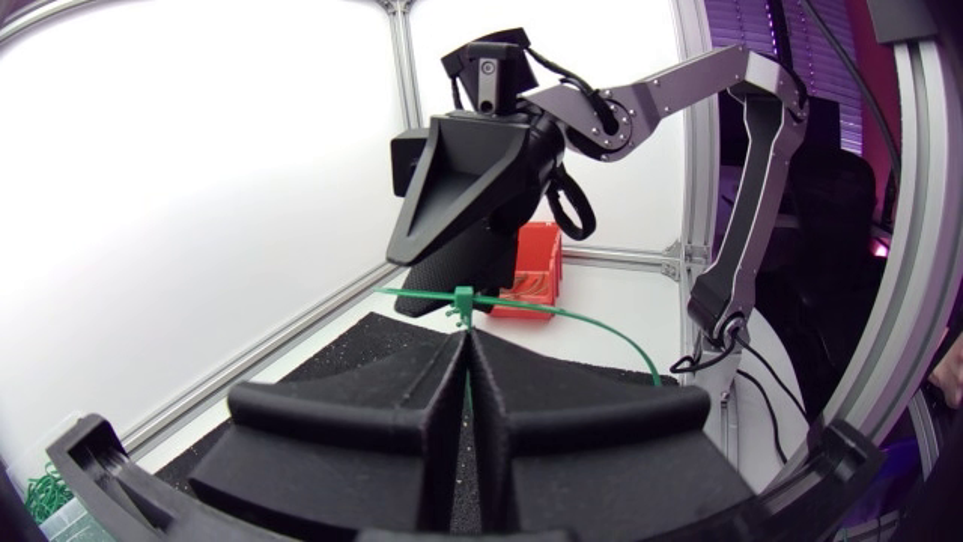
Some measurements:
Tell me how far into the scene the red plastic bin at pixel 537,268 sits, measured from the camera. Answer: Around 77.2 centimetres
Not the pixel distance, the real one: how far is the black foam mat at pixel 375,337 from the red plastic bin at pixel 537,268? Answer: Around 39.2 centimetres
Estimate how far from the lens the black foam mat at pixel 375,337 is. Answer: Around 60.0 centimetres
